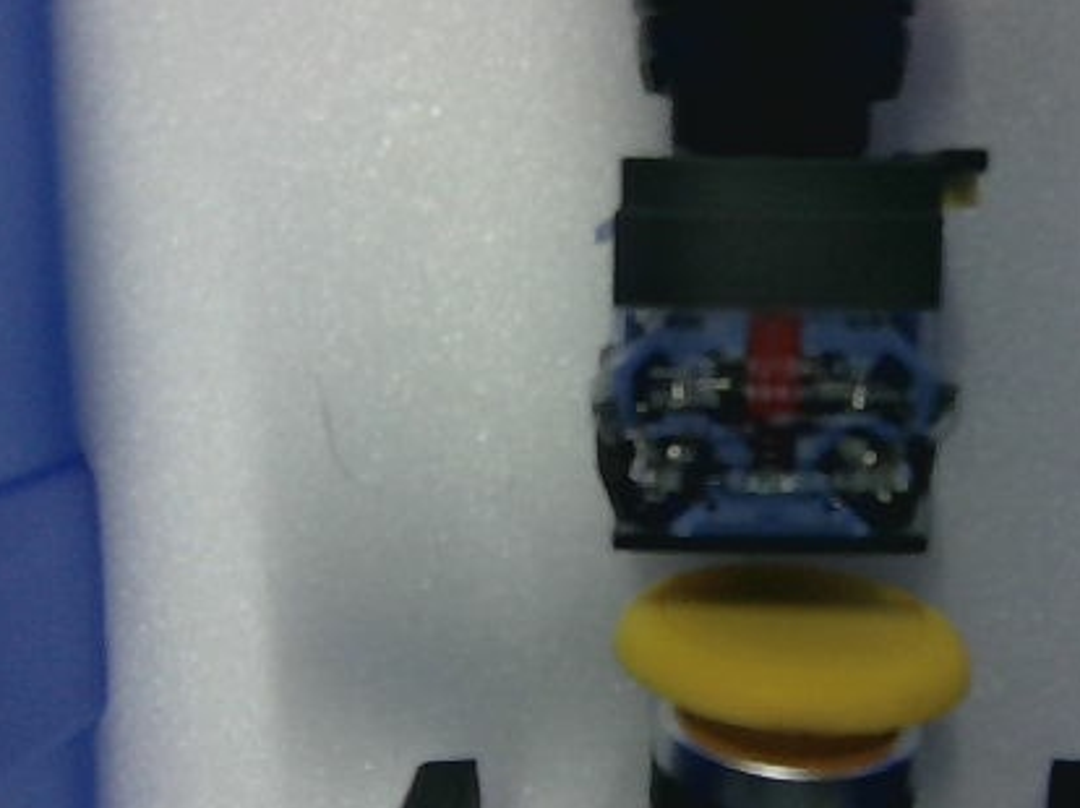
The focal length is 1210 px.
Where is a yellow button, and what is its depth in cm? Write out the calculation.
Position in the image: (750, 645)
Opposite edges: (616, 638), (965, 660)
Size in pixels = √((965 − 616)² + (660 − 638)²) = 350 px
Actual size ≈ 3.9 cm
Distance from the camera = focal length × actual size / size in pixels = 1210 × 3.9 / 350 = 13.5 cm
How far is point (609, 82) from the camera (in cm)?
15.2
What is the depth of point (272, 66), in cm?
15.3
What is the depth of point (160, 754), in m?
0.163
